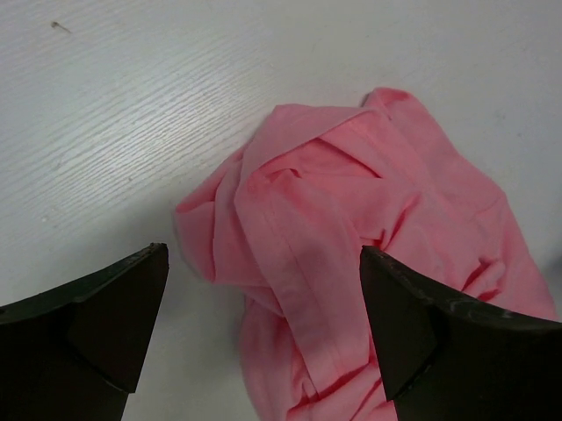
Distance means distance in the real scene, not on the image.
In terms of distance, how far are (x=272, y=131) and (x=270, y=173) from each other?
0.030 metres

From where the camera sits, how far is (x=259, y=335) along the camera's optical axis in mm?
232

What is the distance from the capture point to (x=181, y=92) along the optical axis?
0.693ft

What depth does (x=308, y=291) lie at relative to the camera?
0.673 feet

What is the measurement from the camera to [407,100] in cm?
23.9

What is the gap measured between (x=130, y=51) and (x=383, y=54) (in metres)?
0.170

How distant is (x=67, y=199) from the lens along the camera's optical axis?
20.1 centimetres

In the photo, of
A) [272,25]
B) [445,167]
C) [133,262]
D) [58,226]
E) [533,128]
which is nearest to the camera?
[133,262]

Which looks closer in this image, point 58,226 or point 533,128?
point 58,226

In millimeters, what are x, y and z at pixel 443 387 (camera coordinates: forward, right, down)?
(75, 37, 38)

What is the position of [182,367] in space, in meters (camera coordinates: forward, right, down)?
(0.232, -0.062, 0.104)

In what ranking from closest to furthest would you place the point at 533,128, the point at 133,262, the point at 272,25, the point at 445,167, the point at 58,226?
the point at 133,262 < the point at 58,226 < the point at 272,25 < the point at 445,167 < the point at 533,128

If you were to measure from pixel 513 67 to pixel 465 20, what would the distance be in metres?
0.059

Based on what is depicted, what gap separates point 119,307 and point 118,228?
11.6cm

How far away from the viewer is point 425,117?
24.2 centimetres

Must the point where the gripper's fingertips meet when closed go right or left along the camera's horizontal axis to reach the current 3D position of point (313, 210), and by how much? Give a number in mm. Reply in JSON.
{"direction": "right", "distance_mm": 29}

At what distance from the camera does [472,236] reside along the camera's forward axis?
0.870ft

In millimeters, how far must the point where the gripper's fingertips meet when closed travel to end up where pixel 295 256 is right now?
53

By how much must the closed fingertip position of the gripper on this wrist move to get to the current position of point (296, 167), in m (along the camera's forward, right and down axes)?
(0.060, 0.019, -0.045)

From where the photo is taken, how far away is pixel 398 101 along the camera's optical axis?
0.778 ft

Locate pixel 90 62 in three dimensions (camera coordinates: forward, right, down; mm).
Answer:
(196, -105, -87)

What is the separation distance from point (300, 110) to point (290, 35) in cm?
5.2

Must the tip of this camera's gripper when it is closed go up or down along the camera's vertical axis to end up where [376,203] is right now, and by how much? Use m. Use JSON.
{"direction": "up", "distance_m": 0.023}

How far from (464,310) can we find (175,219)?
17.7cm

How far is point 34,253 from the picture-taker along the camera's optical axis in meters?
0.199

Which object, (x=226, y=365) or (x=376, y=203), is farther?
(x=226, y=365)

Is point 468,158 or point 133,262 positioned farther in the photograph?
point 468,158
